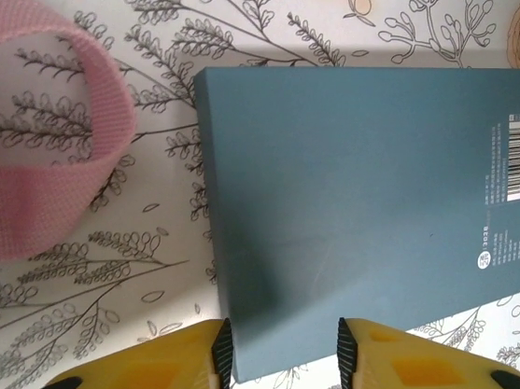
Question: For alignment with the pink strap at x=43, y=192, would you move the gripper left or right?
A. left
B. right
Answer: A

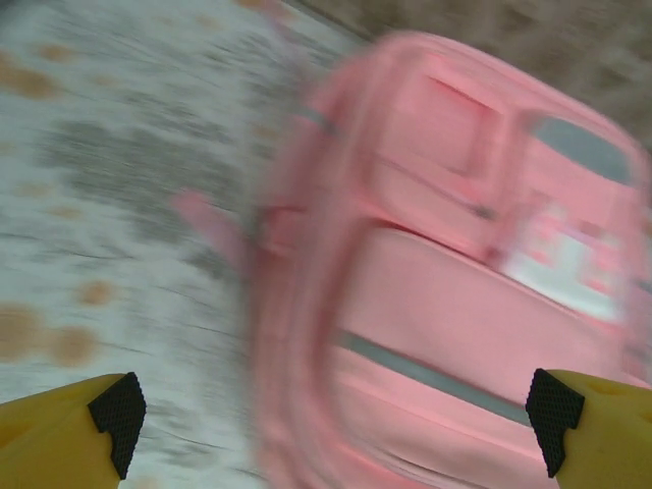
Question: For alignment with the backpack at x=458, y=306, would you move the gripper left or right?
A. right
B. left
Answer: A

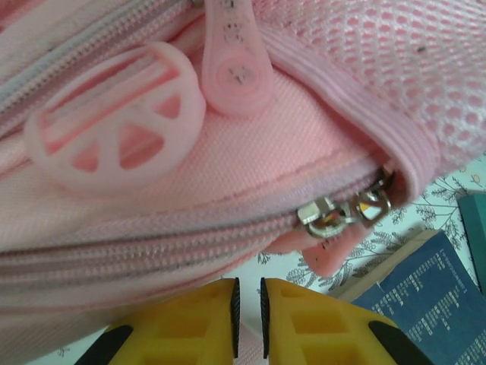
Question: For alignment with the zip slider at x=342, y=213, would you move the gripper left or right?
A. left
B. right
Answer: B

